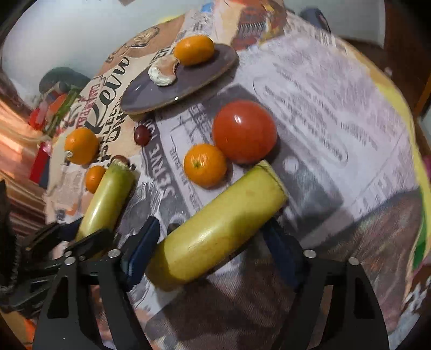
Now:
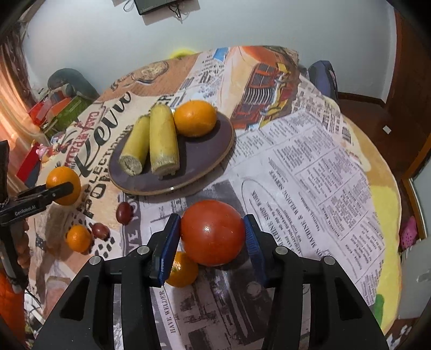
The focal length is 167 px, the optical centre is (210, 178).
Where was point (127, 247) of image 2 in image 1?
[149, 164]
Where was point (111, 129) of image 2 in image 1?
[116, 89]
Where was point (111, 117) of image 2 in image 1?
[114, 80]
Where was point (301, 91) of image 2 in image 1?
[291, 22]
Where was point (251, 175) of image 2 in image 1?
[259, 75]
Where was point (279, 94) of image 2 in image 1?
[270, 24]
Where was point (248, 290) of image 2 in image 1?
[286, 167]
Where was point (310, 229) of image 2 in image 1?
[328, 107]
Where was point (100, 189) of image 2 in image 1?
[115, 132]
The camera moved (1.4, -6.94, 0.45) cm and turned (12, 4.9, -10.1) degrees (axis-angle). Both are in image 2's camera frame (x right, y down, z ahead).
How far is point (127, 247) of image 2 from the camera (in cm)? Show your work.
In image 1: (149, 164)
Lens distortion: too large to triangulate
Estimated depth ≈ 15.6 cm
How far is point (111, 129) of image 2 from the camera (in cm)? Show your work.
In image 1: (116, 89)
Lens distortion: too large to triangulate
Estimated depth ≈ 32.9 cm
